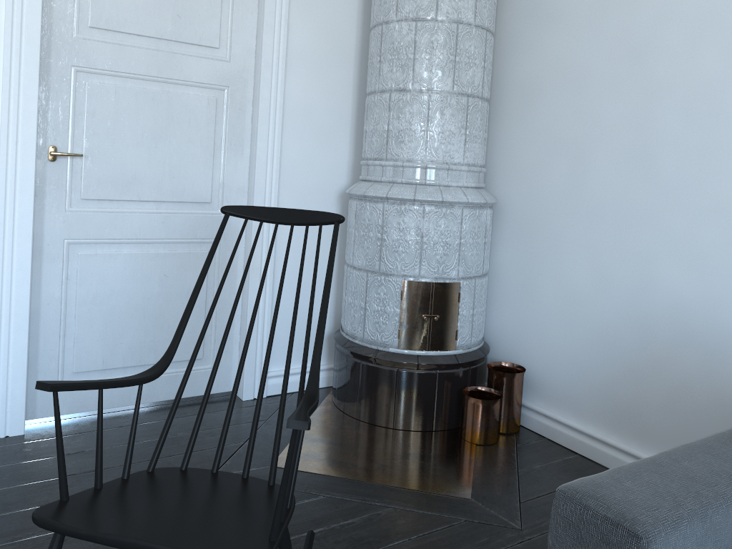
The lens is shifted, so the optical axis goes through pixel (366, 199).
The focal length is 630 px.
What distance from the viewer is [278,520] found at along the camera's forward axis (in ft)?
4.11

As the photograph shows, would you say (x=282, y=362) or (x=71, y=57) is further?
(x=282, y=362)

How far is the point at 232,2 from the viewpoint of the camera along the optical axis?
2.94m

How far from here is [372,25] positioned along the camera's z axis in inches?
119

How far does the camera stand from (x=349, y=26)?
3224 millimetres

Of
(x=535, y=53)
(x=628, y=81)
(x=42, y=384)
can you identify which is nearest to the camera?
(x=42, y=384)

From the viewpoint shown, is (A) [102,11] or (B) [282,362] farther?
(B) [282,362]

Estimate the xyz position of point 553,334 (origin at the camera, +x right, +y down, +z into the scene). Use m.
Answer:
(0.84, 0.60, 2.81)

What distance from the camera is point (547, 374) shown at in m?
2.84

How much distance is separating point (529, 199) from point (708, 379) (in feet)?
3.49

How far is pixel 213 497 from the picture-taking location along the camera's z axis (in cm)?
146

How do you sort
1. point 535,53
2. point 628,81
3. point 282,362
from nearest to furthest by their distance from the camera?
point 628,81 < point 535,53 < point 282,362

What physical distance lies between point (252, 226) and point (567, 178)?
1.46 metres

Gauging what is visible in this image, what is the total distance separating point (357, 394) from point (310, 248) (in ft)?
2.49

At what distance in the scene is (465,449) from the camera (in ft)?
8.63

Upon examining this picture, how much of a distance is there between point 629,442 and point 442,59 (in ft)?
5.76

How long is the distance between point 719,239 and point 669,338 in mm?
419

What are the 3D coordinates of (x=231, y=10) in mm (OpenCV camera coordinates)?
(-629, -882, 2938)

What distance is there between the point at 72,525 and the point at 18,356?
146cm

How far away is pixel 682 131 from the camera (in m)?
2.34

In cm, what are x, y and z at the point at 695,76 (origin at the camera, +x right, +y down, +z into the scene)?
(121, -45, 231)

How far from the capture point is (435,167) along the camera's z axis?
2.80m

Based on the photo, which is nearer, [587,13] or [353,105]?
[587,13]
